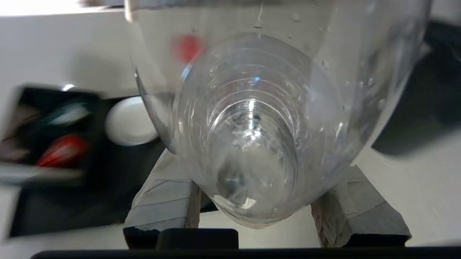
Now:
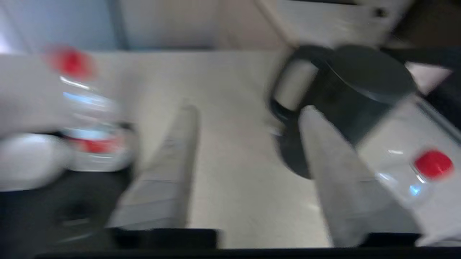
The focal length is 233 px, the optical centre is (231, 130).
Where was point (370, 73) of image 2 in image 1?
out of view
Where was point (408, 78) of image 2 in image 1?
out of view
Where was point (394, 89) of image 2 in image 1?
out of view
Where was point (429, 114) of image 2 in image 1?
out of view
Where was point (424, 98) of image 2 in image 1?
out of view
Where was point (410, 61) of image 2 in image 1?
out of view
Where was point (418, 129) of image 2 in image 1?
out of view
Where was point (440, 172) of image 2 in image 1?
out of view
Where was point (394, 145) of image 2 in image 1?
out of view
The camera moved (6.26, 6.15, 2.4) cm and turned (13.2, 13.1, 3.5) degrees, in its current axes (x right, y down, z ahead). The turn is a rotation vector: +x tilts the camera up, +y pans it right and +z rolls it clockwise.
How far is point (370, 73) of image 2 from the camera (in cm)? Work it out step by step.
In image 1: out of view, so can't triangulate
Depth by eye ≈ 28.8 cm
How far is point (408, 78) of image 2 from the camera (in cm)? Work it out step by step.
In image 1: out of view, so can't triangulate
Depth by eye ≈ 29.5 cm
